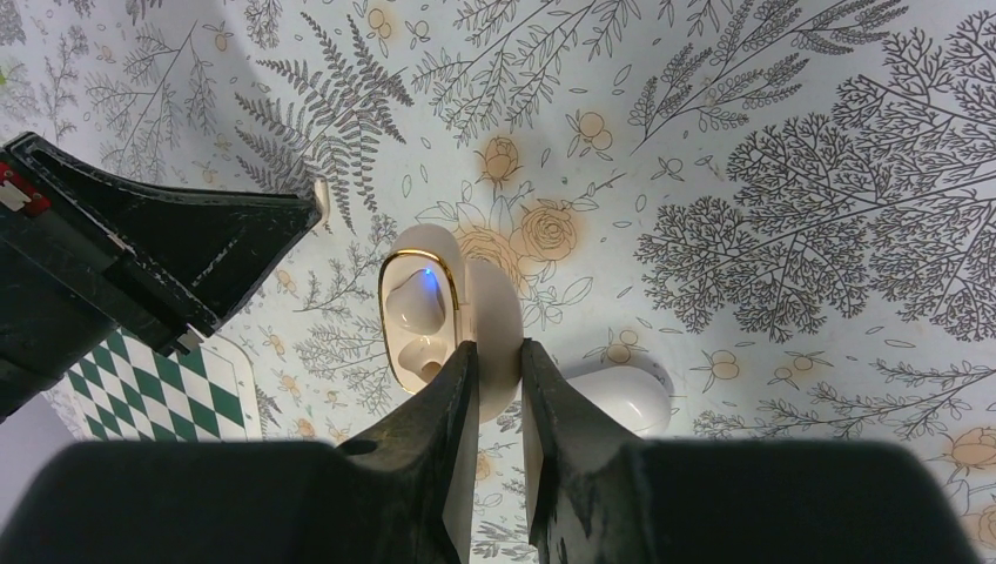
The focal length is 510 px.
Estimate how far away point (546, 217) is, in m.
0.23
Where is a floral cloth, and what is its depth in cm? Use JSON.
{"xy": [707, 161], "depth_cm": 19.1}
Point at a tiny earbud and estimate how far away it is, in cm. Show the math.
Location: (412, 304)
Edge pixels: (402, 284), (438, 329)
Apparent size = sqrt((438 - 402)^2 + (329 - 284)^2) = 58 px
True size: about 1.6 cm
Distance = focal length * true size / apparent size = 510 * 1.6 / 58 = 14.1 cm
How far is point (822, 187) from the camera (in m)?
0.18
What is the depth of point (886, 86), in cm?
15.9
